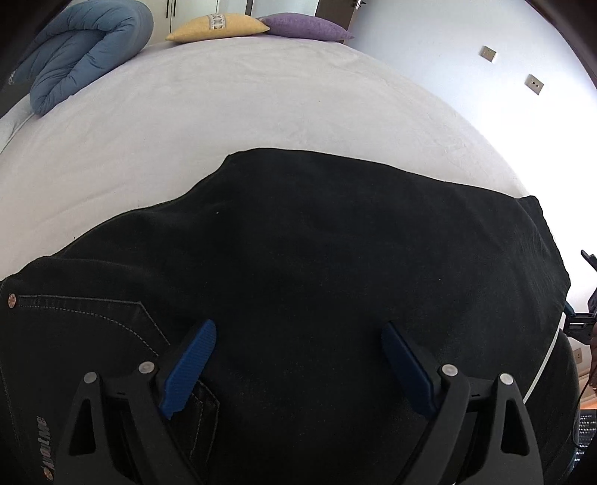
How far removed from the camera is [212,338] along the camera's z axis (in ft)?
0.36

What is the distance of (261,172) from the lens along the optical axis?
159 millimetres

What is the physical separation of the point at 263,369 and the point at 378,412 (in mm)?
64

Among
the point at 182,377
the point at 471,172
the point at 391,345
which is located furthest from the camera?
the point at 471,172

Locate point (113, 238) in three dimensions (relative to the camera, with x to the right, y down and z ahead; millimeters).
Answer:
(-136, -14, 129)

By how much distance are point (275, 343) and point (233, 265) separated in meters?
0.05

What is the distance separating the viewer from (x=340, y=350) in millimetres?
112

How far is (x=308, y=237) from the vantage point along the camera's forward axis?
14.1 cm

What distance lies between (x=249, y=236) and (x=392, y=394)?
0.402ft

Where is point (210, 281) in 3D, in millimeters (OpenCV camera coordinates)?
(-51, 14, 125)

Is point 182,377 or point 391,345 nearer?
point 182,377

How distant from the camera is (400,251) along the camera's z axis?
0.463 feet

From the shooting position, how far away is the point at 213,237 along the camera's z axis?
137 mm

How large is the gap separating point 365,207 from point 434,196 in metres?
0.08

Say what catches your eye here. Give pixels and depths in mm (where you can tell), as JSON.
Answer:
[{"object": "purple pillow", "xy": [306, 29]}, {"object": "white bed", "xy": [223, 111], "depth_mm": 221}, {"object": "rolled blue duvet", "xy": [82, 49]}, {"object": "yellow pillow", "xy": [216, 26]}]

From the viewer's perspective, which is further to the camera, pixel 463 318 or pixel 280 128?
pixel 280 128

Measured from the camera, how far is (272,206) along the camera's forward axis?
14.7 centimetres

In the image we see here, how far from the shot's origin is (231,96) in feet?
0.77
